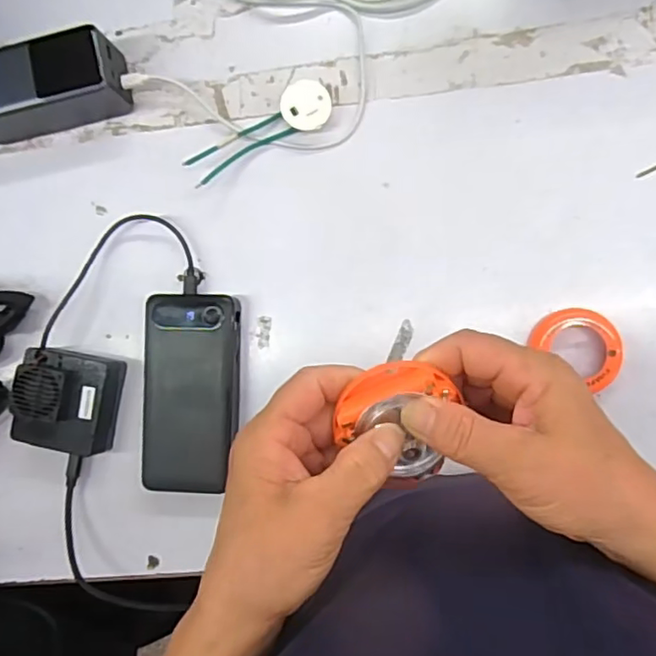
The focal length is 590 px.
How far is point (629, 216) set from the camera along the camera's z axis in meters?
0.447

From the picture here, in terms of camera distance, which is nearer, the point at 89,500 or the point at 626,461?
the point at 626,461

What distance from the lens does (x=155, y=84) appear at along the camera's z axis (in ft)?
1.632

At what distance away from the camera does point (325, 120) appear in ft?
1.554

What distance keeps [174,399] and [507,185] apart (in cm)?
31.1

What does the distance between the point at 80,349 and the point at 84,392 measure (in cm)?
5.6

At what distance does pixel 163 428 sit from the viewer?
470 millimetres

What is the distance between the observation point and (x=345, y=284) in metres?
0.479

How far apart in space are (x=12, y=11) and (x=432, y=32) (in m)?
0.373

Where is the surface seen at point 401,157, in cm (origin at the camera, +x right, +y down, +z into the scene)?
(6.0, -13.7, 47.2)

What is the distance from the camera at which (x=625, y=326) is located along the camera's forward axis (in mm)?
445

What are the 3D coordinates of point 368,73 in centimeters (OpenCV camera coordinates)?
(3.4, -20.7, 48.0)

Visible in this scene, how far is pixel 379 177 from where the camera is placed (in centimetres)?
47.4

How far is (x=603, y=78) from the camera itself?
1.486 feet

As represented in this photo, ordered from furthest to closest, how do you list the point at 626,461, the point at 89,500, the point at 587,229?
the point at 89,500 > the point at 587,229 > the point at 626,461

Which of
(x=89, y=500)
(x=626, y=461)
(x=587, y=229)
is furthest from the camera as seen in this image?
(x=89, y=500)

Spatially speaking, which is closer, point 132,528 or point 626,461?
point 626,461

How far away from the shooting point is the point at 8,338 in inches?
20.72

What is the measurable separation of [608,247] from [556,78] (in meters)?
0.139

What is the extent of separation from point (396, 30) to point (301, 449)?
1.207ft

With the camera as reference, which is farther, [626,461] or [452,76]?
[452,76]

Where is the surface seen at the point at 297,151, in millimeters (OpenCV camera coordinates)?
(-24, -144, 483)

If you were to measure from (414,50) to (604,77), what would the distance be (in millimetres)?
151
